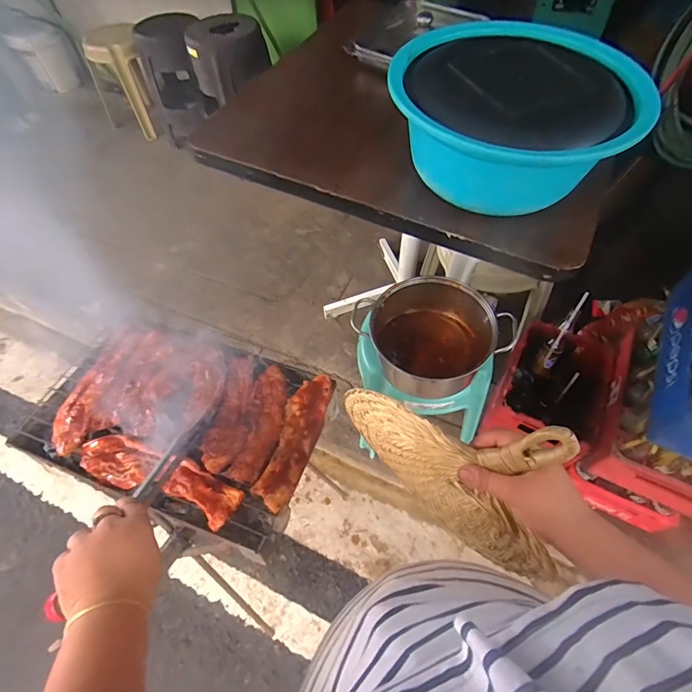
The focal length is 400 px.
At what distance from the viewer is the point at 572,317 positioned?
42.39 inches

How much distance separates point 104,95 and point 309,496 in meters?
2.281

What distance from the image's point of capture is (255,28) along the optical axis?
5.164 feet

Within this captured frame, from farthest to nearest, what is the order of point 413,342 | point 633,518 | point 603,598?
point 633,518 > point 413,342 > point 603,598

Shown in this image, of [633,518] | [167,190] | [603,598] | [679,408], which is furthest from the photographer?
[167,190]

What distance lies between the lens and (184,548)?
931 mm

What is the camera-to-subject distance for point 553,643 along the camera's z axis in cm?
22.1

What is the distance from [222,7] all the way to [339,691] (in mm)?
2403

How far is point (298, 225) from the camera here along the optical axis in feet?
5.791

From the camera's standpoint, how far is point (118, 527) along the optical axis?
42.3 cm

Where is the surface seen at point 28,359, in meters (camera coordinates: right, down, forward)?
(-1.260, 0.054, 1.607)

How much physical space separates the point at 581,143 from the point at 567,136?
0.022 m

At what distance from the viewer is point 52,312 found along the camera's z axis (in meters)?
1.700

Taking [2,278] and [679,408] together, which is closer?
[679,408]

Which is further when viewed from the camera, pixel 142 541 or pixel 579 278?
pixel 579 278

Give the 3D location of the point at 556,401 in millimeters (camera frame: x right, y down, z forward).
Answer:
(603, 158, 1156)

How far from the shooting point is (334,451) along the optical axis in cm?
144.0

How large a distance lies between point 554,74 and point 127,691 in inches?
36.13

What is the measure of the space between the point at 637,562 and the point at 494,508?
130 millimetres

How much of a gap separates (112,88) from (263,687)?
2.709 m

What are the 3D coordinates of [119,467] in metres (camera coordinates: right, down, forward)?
(-0.353, 0.188, 0.630)

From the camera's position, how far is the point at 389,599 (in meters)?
0.340

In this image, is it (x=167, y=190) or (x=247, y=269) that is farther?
(x=167, y=190)
